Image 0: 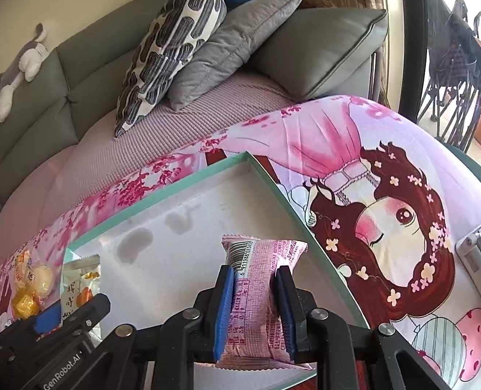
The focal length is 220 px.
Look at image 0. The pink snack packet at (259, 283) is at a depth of 11.2cm.
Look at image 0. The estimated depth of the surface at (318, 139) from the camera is 28.9cm.
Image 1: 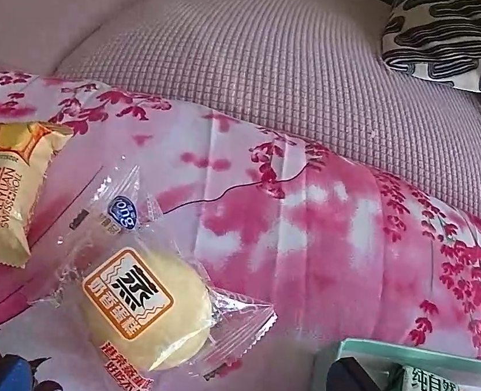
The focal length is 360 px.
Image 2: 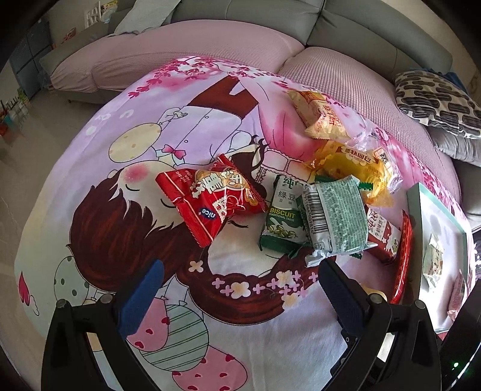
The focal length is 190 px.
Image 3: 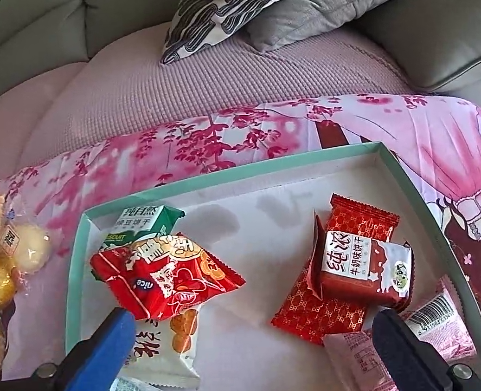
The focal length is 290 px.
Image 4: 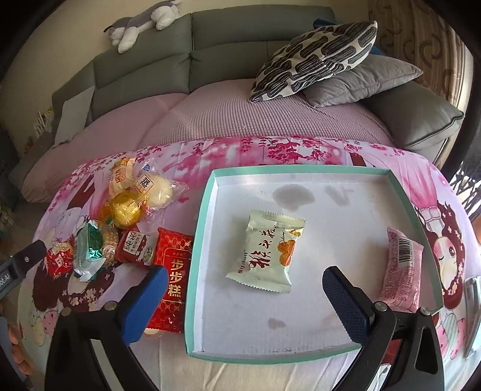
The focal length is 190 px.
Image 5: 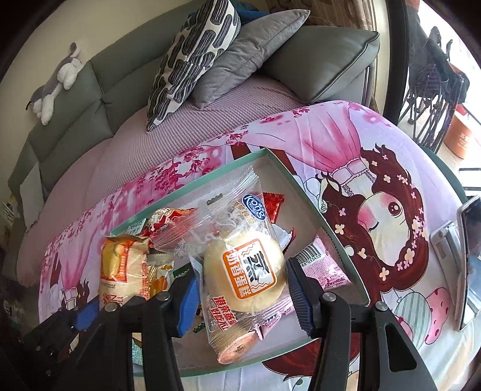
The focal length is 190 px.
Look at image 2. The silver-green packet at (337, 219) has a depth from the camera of 12.8cm.
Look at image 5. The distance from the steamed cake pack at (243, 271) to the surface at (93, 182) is 60.4cm.
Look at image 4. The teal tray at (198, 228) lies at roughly 20.0cm from the camera.
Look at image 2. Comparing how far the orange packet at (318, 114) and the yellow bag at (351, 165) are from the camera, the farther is the orange packet.
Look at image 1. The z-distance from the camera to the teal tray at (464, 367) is 15.3cm.
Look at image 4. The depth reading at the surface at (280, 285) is 17.0cm.
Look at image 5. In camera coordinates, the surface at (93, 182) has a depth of 44.0cm.
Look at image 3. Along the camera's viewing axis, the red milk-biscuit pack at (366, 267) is 16.3cm out.
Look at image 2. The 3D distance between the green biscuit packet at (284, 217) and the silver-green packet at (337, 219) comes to 4.5cm.
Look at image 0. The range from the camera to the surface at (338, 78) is 37.4cm.
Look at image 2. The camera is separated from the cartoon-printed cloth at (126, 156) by 17.5cm.
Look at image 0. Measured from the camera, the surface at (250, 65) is 50.0cm away.
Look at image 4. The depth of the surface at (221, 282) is 18.8cm.
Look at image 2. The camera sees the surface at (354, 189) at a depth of 13.2cm.
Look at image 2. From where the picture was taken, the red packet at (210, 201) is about 13.6cm away.
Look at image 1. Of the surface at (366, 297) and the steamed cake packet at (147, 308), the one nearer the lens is the steamed cake packet at (147, 308).
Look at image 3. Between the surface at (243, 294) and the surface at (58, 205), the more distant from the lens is the surface at (58, 205).
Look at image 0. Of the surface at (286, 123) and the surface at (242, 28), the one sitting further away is the surface at (242, 28).
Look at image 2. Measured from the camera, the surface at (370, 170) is 15.1cm away.
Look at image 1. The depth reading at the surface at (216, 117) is 26.6cm.
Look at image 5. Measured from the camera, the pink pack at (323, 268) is 14.2cm away.
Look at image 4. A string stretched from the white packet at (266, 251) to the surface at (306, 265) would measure 4.9cm.
